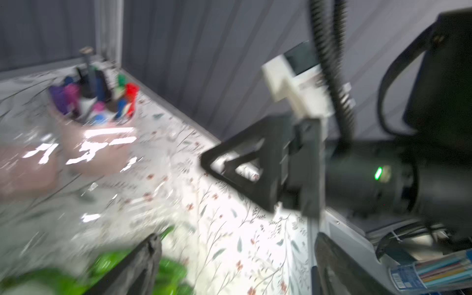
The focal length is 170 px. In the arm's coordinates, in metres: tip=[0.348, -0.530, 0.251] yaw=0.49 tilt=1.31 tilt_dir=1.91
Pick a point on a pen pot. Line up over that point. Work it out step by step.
Pen pot: pixel (95, 146)
Where the gripper would land: below the picture
Error right in the picture ≈ -0.148 m
Error up in the picture ≈ 0.141 m
Picture right, in the arm's axes = (cos(yaw), sin(yaw)) = (cos(0.49), sin(0.49)) = (0.882, 0.471)
Picture up, in the arm's axes = (-sin(yaw), cos(yaw)) = (-0.471, 0.882)
Move = error right * picture right + error up * picture up = -0.148 * (0.882, 0.471) + 0.141 * (-0.471, 0.882) = (-0.197, 0.055) m
Goal = tip + move = (0.348, -0.530) + (-0.197, 0.055) = (0.151, -0.475) m
Distance to move = sqrt((-0.197)^2 + 0.055^2) = 0.205 m
Lined up already (within 0.02 m)? 0.205 >= 0.02, so no
